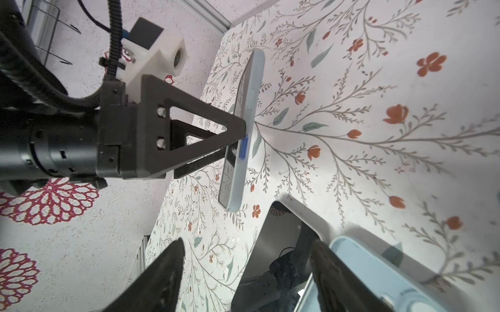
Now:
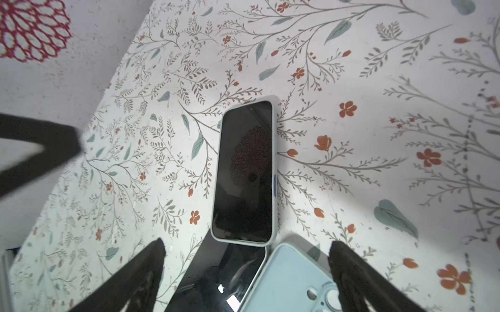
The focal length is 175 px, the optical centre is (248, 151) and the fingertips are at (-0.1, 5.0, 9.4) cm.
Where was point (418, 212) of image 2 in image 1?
out of view
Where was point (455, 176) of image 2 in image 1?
out of view
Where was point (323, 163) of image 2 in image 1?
[398, 139]
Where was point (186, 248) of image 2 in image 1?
[249, 240]
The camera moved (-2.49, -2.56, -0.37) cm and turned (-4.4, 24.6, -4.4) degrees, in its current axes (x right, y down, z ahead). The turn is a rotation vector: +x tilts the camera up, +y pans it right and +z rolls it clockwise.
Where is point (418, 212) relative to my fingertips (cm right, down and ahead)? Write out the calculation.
Match in image 1: out of view, so can't triangulate
Depth ~ 13.8 cm
Right of the camera ~ 13.4 cm
Down from the camera ~ 4.5 cm
Offset = (right, down, depth) - fingertips = (13.4, 4.5, 13.8) - (-0.1, 5.0, 9.4) = (13.5, -0.5, 4.4) cm
Between the fingers? no
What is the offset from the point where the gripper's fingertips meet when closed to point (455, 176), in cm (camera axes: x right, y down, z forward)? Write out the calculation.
Match in image 1: out of view, so can't triangulate
Depth ~ 13.4 cm
Right of the camera = (x - centre x) * depth / focal length = (455 - 248) * 13.4 / 175 = 15.9 cm
Down from the camera = (y - centre y) * depth / focal length = (176 - 151) * 13.4 / 175 = 1.9 cm
Offset = (right, down, depth) - fingertips = (15.9, 1.9, 13.4) - (-0.1, 5.0, 9.4) = (16.0, -3.1, 4.0) cm
Between the fingers? no
